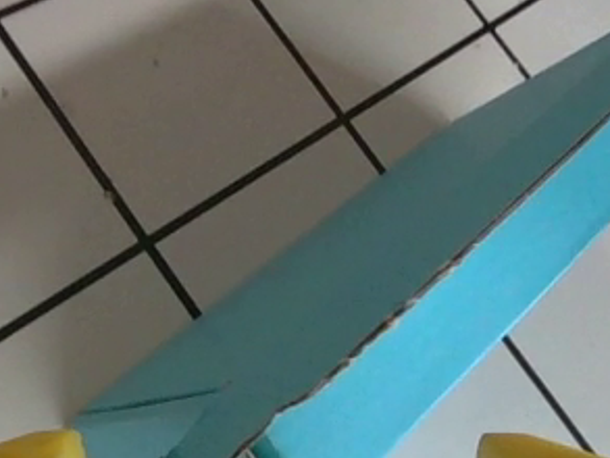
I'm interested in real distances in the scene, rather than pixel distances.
Point column 238, row 225 is how far from point column 209, row 46? No need to be exact. around 7 cm
camera distance: point column 363, row 384 less than point column 494, row 425? Answer yes or no. yes
Tell me the distance from the camera to point column 238, row 225. No need to be exact. around 30 cm
